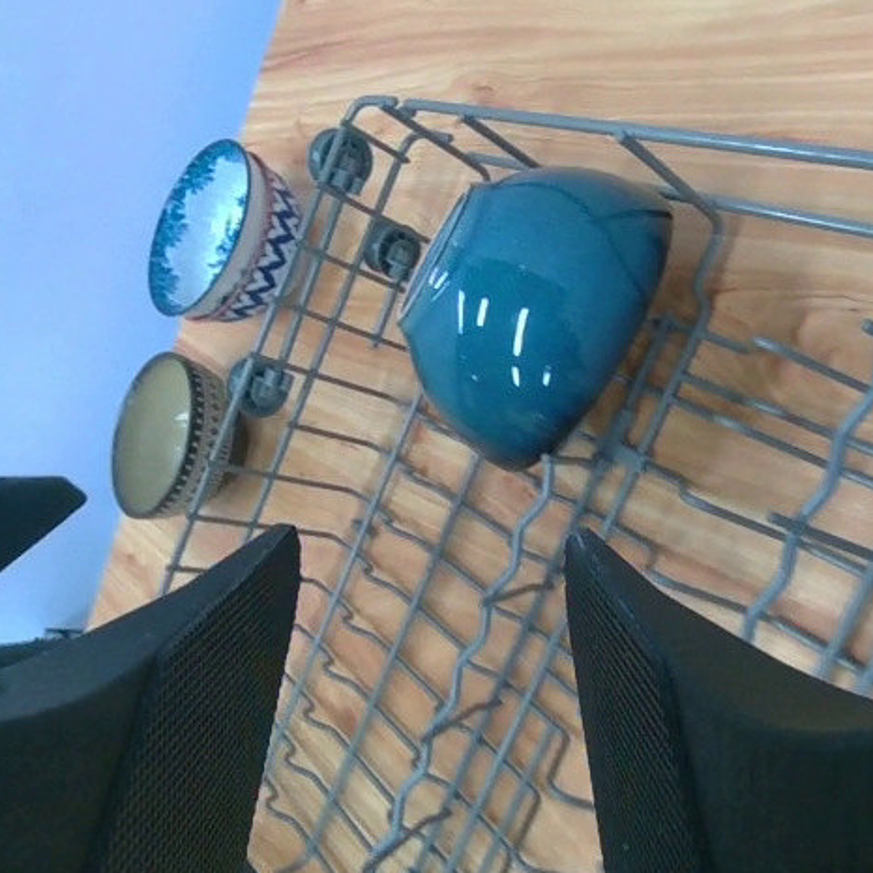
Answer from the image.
how far away is the round dark teal-blue ceramic bowl near 532,283 from the camera in this shot
Answer:
10.7 inches
How wide is the round dark teal-blue ceramic bowl near 532,283, so I know how far to open the claw?
Answer:
3.1 inches
